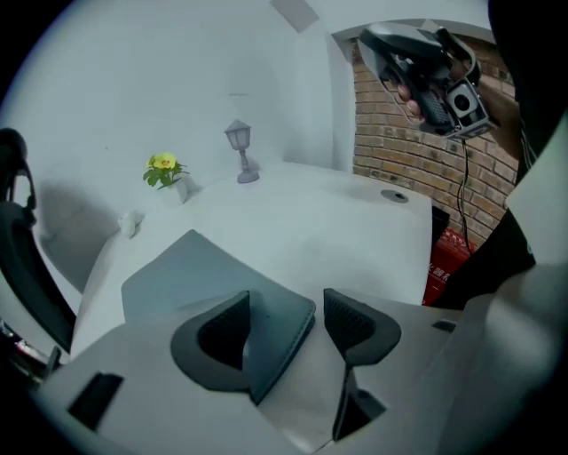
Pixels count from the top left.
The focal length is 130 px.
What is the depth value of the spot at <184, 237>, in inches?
7.3 inches.
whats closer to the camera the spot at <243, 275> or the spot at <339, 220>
The spot at <243, 275>.
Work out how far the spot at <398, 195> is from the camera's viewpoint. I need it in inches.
9.9 inches.
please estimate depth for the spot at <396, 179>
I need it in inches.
22.2 inches.
